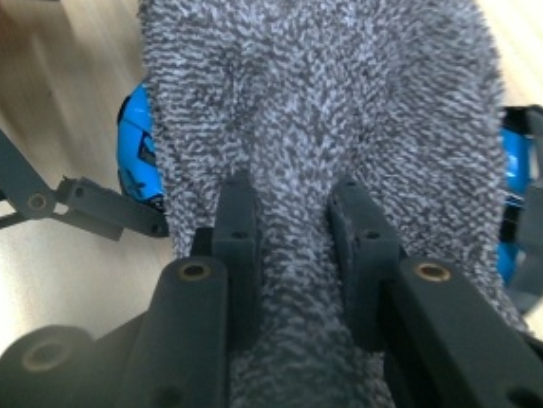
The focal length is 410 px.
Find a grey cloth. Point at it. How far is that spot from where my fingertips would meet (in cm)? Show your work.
Where the fingertips would meet: at (284, 205), depth ≈ 11.2 cm
Grey cloth: at (325, 105), depth ≈ 9.7 cm
Ahead = object depth - fingertip depth = 9.7 - 11.2 = -1.5 cm
Right of the fingertips ≈ 0.9 cm
Down from the fingertips ≈ -2.5 cm
Distance = √(ahead² + right² + down²) = √((-1.5)² + 0.9² + (-2.5)²) = 3.1 cm
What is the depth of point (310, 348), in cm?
7.5
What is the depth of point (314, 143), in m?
0.095
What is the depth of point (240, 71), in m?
0.100
